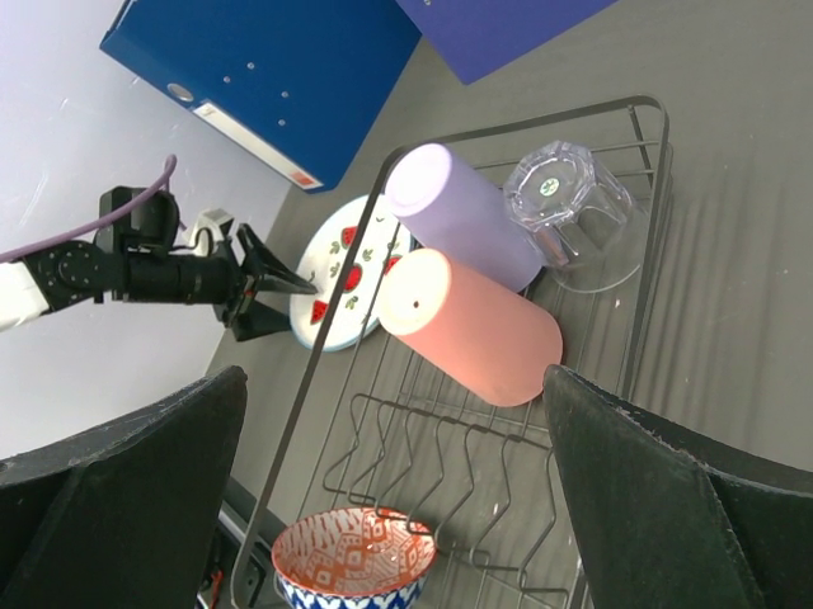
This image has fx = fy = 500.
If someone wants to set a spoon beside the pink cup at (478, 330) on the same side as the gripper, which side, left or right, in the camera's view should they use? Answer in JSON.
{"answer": "left"}
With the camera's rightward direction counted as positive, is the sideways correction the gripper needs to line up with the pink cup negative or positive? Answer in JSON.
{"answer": "positive"}
